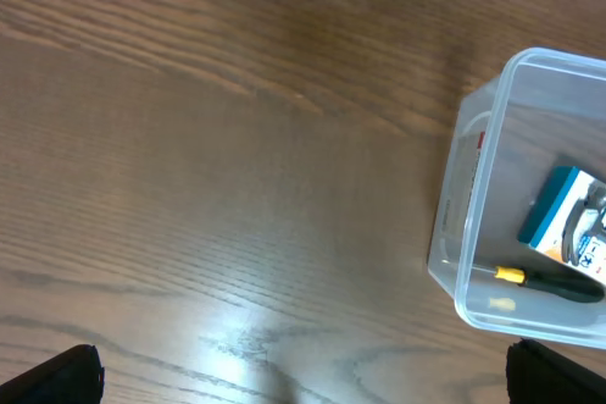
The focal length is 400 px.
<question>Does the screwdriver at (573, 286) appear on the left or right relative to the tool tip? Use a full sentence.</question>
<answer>In this image, the screwdriver sits on the gripper's right.</answer>
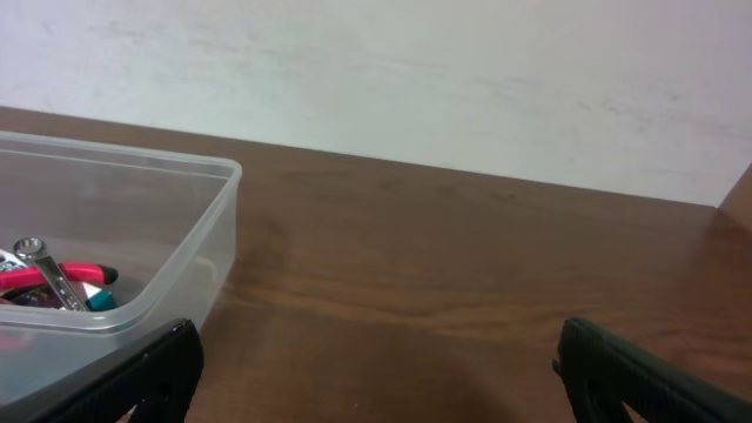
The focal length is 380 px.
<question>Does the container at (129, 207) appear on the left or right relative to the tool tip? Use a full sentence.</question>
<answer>In this image, the container sits on the gripper's left.</answer>
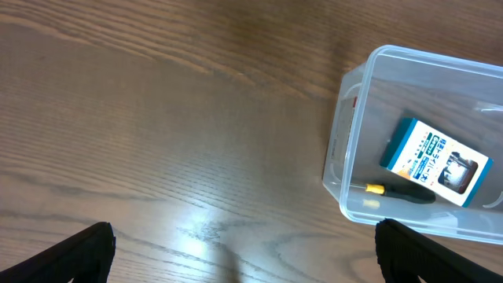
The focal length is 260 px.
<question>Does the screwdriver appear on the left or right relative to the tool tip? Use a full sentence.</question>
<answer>In this image, the screwdriver sits on the gripper's right.</answer>
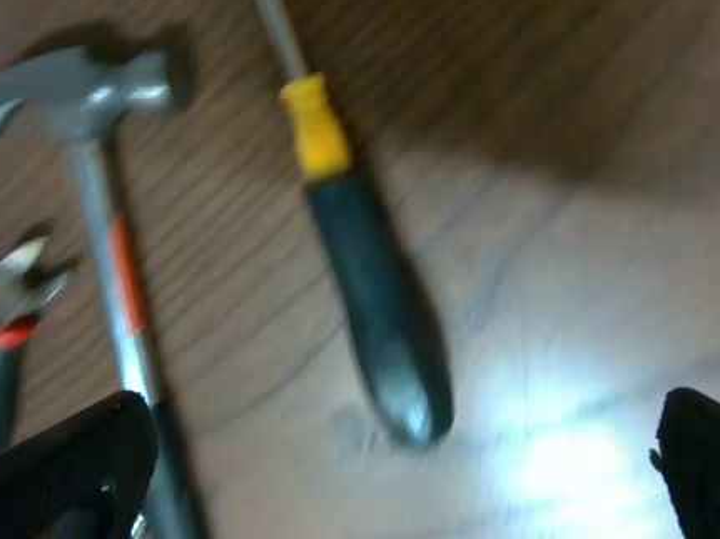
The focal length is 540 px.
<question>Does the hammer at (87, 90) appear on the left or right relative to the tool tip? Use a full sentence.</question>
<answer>In this image, the hammer at (87, 90) sits on the gripper's left.</answer>
